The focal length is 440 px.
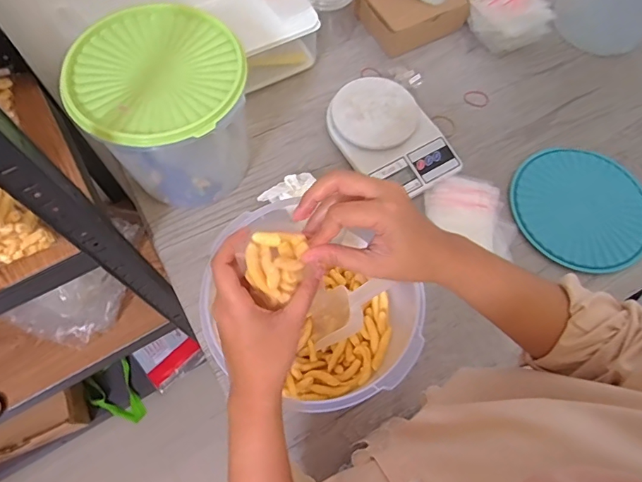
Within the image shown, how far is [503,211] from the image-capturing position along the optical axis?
0.664 meters

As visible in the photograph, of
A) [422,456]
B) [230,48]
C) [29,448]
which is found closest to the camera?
[422,456]

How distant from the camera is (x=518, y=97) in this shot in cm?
77.2

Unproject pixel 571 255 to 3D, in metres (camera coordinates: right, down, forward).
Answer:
(0.360, 0.021, 0.633)

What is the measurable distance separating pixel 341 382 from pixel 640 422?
296 millimetres

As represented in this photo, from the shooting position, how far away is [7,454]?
41.00 inches

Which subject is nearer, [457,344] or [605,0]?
[457,344]

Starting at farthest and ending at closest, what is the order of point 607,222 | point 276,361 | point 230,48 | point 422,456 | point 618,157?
point 618,157, point 607,222, point 230,48, point 276,361, point 422,456

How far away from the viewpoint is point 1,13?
1.911ft

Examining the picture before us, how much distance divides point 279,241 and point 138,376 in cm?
104.2

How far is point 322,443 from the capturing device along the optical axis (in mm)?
537

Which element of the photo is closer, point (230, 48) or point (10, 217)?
point (10, 217)

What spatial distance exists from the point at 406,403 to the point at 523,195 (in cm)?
35.6

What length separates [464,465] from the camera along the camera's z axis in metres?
0.279

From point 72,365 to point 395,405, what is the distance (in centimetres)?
65.6

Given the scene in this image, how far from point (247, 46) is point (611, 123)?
2.007 ft

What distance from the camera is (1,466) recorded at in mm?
1154

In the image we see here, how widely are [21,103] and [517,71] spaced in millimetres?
786

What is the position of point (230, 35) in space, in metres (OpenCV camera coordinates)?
(-0.111, -0.252, 0.555)

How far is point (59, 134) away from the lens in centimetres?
59.9

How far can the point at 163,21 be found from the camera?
1.903 feet

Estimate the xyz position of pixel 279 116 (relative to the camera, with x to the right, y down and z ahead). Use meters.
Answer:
(-0.068, -0.207, 0.748)

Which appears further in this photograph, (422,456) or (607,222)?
(607,222)
